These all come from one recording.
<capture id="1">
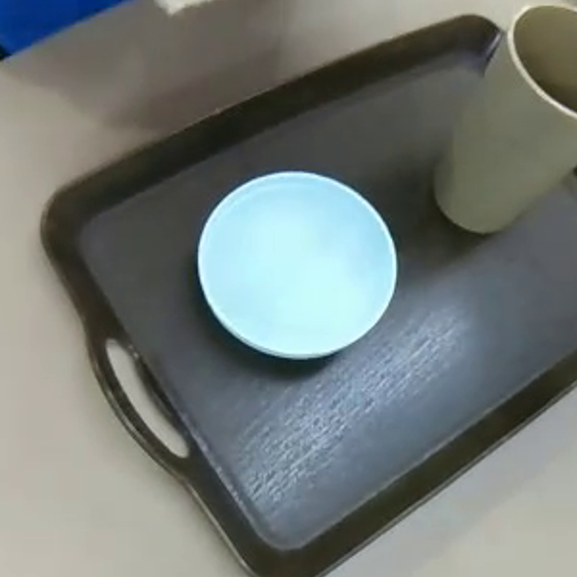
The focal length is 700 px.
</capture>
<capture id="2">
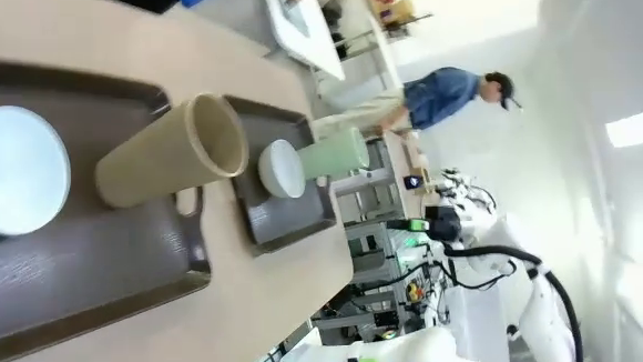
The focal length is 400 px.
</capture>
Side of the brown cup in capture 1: right.
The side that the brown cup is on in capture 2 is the left.
